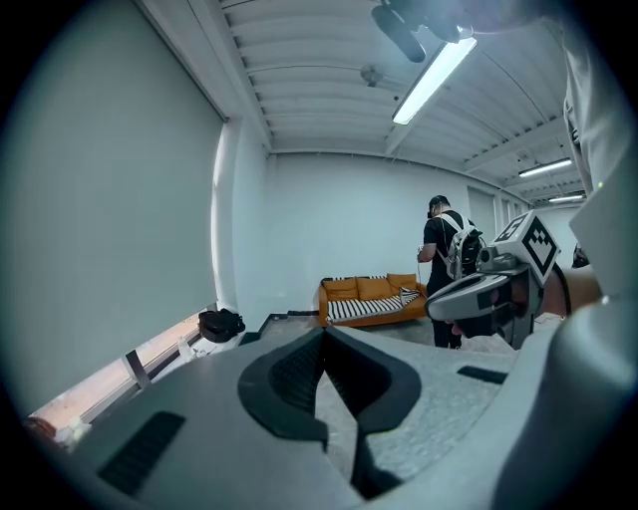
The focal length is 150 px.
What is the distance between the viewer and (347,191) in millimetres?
2301

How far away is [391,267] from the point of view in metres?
2.415

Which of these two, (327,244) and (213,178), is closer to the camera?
(213,178)

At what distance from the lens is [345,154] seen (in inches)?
88.97

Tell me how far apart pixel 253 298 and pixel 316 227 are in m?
1.349

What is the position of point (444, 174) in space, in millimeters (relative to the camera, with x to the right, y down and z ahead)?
(2552, -1628, 2372)

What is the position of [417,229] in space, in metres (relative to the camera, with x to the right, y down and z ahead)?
(1.731, -0.432, 2.401)

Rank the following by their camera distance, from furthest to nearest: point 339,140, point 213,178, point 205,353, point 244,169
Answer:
point 339,140 → point 244,169 → point 213,178 → point 205,353

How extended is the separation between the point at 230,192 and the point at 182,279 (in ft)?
2.846

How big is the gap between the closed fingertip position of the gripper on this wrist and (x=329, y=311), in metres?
1.865

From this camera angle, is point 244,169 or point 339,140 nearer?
point 244,169

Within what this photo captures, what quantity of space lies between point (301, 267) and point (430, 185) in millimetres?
2836

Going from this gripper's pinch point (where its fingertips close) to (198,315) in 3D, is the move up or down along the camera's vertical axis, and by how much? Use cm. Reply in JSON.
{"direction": "down", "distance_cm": 45.5}

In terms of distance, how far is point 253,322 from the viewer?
1650mm

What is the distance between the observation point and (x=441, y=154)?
2.161m

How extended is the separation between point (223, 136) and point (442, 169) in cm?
374.8

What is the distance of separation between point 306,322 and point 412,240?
7.384 ft

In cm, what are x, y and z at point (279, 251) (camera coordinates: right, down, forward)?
(-62.2, -3.5, 228.6)

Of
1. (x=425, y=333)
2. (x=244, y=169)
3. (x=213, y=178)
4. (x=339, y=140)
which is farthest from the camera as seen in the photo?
(x=339, y=140)

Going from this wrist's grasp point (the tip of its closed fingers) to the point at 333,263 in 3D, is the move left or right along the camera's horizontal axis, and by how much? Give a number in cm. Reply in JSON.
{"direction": "right", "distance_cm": 20.6}

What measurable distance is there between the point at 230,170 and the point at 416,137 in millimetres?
2745

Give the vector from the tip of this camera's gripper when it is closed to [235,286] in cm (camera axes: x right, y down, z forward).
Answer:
(-80.6, 25.7, 119.9)

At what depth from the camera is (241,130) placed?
1236 mm

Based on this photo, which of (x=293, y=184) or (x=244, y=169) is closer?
(x=244, y=169)

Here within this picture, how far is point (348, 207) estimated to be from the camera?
231.7cm

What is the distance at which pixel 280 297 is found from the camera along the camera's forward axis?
7.684 ft

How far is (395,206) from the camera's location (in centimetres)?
235.9
